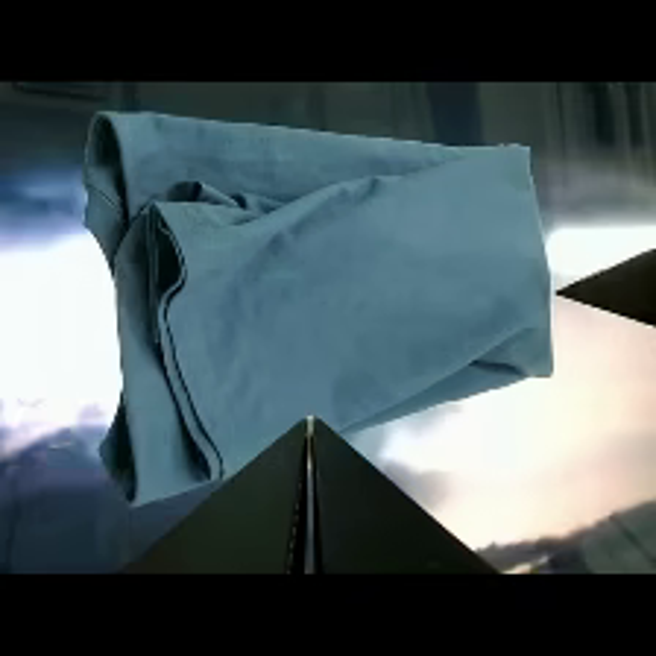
Question: Please identify which of point [92, 197] and point [531, 396] is nearest the camera.
Answer: point [92, 197]

